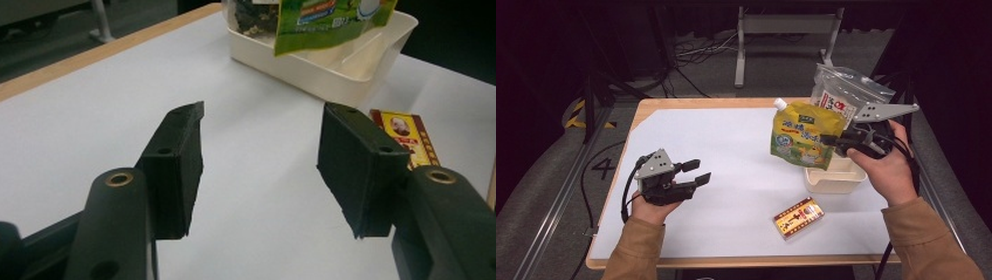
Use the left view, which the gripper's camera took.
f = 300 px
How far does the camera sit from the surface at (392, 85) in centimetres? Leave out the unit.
45.4
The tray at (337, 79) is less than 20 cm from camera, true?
No
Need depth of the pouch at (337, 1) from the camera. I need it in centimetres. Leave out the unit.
26.9
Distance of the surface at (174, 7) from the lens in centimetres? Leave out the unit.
231.1
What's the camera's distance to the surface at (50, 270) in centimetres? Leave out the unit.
6.3
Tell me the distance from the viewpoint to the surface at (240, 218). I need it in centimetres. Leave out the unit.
27.1
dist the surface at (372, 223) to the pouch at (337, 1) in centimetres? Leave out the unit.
23.9
